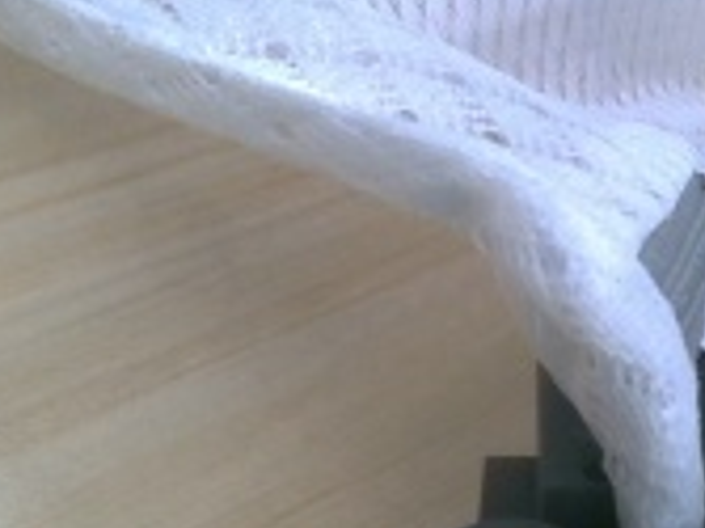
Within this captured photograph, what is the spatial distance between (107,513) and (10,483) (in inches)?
0.50

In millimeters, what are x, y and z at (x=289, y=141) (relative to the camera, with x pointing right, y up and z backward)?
(-6, 13, -104)

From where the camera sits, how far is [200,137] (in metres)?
0.169

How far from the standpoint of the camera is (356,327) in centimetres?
16.5

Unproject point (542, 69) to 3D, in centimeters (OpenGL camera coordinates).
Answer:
(4.2, 4.3, -20.3)

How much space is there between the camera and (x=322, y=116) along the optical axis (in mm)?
101

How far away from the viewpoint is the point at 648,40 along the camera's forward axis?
0.218 meters

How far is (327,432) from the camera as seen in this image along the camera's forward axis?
0.153m

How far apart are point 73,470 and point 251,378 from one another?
30 millimetres

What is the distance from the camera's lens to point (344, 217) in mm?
175

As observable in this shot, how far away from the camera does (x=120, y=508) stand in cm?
13.4

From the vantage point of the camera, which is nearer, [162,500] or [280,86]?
[280,86]

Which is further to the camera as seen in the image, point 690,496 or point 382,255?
point 382,255

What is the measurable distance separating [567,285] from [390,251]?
0.311 feet

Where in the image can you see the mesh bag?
[483, 78]

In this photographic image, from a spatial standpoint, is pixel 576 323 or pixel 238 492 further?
pixel 238 492

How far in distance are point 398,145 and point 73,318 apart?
0.224 feet

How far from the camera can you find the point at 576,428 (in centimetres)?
8.7
